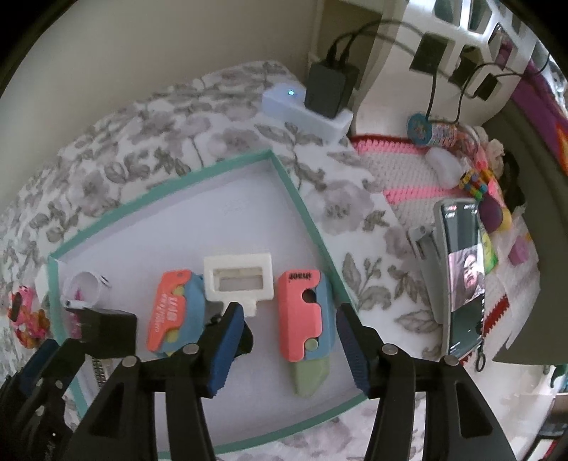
Q: Which is at a greater distance from the camera, the phone located at (461,273) or the black adapter located at (328,89)?
A: black adapter
Q: what is distance of the white power strip located at (305,114) to the camera
Report lengths in cm. Leave out the unit.
A: 23
Q: What's the distance to the point at (295,376) from the camera position, in cm? Leave out the unit.
A: 15
Q: How far is the point at (388,170) from me, looking through this camera, in cm? Leave out the unit.
A: 26
Q: Which sits closer to the camera, the point at (191,206) or the point at (383,383), in this frame?
A: point at (383,383)
Q: For the point at (238,387) and the point at (205,378), how much farther from the camera is the first, in cm? Leave out the unit.
A: 9
Q: How far off is the point at (332,278) from whoever took this picture, in cm? Leave out the unit.
A: 17
Q: how far apart the white power strip located at (305,114) and the point at (191,206)
Report lengths in cm. Leave out the unit.
A: 17
